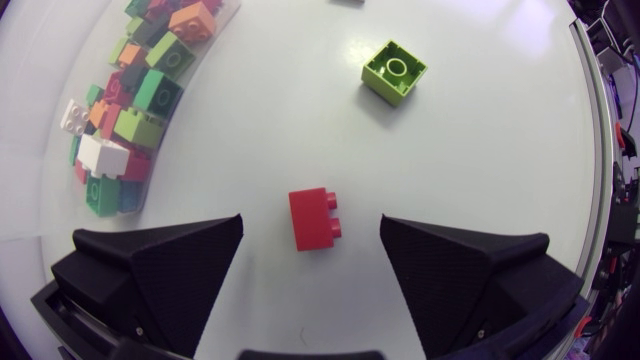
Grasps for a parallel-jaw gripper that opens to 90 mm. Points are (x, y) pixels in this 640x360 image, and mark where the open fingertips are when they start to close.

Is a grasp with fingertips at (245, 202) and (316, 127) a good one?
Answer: No

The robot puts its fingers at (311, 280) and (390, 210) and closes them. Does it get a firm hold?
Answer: No

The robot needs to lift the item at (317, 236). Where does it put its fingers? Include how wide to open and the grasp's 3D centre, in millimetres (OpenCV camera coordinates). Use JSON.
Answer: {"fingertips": [[281, 220], [354, 207]], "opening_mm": 46, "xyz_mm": [4, 31, 134]}

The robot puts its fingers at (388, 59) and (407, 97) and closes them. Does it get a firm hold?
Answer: No

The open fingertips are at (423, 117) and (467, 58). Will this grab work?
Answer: No

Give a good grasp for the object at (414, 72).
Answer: [[360, 56], [421, 104]]

